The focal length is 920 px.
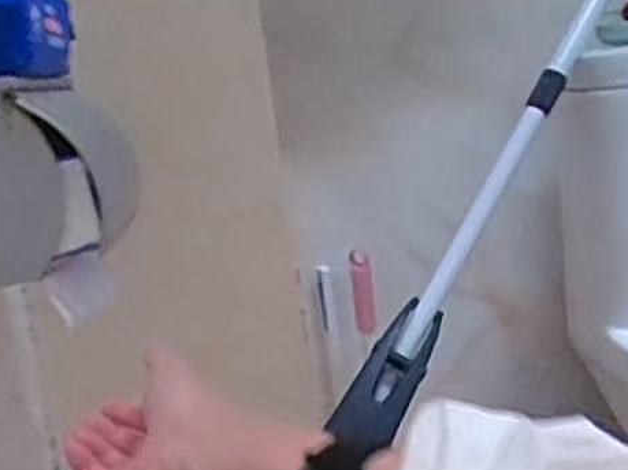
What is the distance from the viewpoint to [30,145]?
21.75 inches

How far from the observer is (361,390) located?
33.41 inches

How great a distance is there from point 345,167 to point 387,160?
64mm

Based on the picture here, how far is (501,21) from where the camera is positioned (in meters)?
1.15

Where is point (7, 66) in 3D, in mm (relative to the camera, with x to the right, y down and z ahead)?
(-188, -104, 563)

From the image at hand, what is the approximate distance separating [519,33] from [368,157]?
283 millimetres

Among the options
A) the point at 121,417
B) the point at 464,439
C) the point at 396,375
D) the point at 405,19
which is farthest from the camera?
the point at 405,19

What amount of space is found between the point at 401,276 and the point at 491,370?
0.19 metres

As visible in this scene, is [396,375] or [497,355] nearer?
[396,375]

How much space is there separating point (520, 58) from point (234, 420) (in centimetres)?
85.8

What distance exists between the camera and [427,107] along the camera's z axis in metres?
1.26

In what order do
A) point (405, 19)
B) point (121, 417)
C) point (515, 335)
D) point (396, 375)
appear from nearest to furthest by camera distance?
point (121, 417), point (396, 375), point (405, 19), point (515, 335)

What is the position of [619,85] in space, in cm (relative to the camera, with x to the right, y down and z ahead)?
(32.2, -15.8, 96.2)

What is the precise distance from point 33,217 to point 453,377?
84.4 cm

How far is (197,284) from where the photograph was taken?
0.96 meters

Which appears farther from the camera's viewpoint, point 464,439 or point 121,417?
point 121,417

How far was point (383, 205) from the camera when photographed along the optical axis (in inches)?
52.92

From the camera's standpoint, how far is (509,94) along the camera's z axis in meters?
1.22

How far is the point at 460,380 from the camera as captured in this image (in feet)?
4.26

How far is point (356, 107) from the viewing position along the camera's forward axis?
1.27 m

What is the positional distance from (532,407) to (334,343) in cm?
35.5

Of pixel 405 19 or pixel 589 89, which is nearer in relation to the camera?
pixel 589 89

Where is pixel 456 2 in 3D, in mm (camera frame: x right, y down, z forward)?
(172, -282, 1102)
